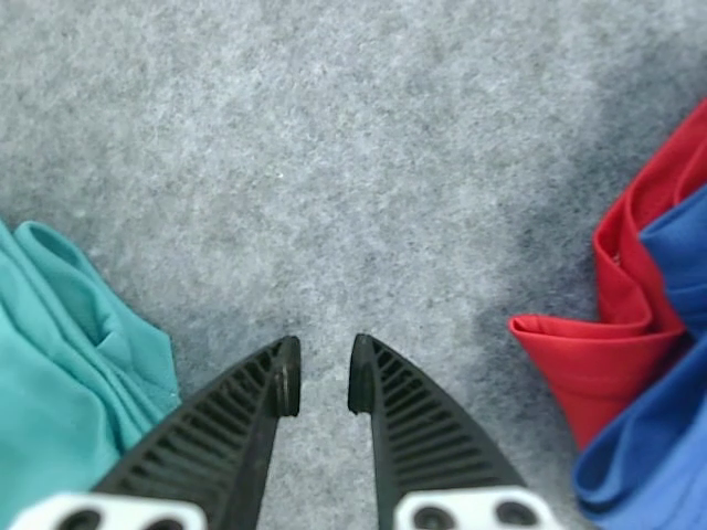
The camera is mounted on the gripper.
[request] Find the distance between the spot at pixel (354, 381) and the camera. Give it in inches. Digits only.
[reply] 4.7
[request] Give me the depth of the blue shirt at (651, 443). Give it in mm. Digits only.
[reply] 111
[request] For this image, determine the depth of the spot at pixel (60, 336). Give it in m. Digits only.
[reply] 0.154
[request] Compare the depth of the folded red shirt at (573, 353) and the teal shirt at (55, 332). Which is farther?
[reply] teal shirt
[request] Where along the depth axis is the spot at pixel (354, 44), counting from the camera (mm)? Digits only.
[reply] 164
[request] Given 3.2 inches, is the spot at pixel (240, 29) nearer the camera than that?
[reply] no
